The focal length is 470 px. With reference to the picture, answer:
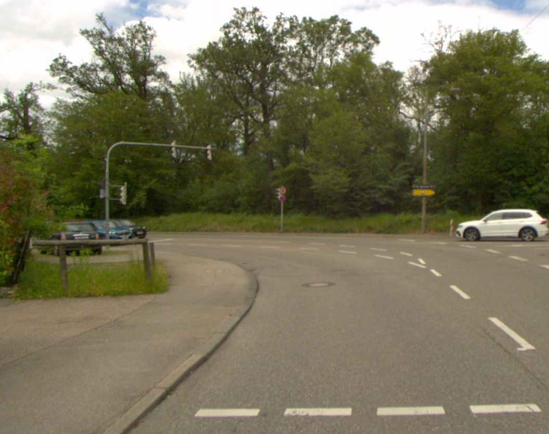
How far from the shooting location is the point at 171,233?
137 feet

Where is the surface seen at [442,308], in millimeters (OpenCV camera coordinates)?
(2916, 1558, 7709)

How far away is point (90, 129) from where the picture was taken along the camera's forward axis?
52.0 metres

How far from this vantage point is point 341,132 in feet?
114

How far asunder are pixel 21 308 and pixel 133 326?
2.42 m

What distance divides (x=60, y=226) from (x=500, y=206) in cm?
2819

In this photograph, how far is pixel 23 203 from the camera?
370 inches

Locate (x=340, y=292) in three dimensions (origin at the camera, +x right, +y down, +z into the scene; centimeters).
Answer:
(150, 162, 999)

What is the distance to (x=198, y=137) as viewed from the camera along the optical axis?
69.9 m

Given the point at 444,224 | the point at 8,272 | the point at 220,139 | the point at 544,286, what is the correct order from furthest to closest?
the point at 220,139 → the point at 444,224 → the point at 544,286 → the point at 8,272

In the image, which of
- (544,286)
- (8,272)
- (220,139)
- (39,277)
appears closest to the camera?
(8,272)

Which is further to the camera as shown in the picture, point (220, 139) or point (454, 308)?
point (220, 139)

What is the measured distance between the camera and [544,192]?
29.3 m

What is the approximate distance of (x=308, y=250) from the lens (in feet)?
74.1

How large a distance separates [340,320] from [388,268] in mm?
6762

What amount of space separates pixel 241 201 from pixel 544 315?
40927mm

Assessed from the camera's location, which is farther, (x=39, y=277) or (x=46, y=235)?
(x=39, y=277)

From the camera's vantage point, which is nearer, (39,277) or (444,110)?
(39,277)

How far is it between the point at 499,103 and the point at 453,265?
26049 millimetres

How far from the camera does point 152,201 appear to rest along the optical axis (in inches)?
2214

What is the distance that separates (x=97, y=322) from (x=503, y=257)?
1346cm

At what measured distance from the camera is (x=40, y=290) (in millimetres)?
9654

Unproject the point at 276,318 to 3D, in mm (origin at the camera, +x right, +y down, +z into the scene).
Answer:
(108, 1675, 7898)
